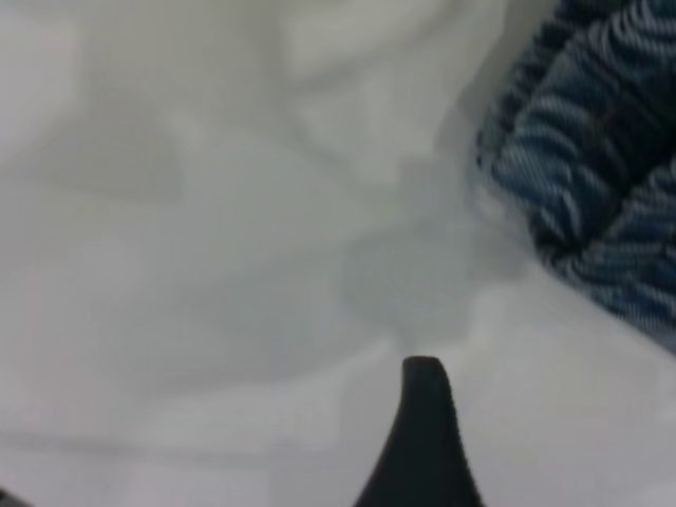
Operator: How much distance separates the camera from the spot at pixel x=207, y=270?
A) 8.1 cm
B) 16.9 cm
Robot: B)
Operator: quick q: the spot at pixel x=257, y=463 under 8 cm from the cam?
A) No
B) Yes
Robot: A)
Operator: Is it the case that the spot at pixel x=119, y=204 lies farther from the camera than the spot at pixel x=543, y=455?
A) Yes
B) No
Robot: B)
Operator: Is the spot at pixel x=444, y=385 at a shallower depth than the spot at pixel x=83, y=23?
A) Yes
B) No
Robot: A)
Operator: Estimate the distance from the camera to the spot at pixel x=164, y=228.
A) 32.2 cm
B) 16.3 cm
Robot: B)
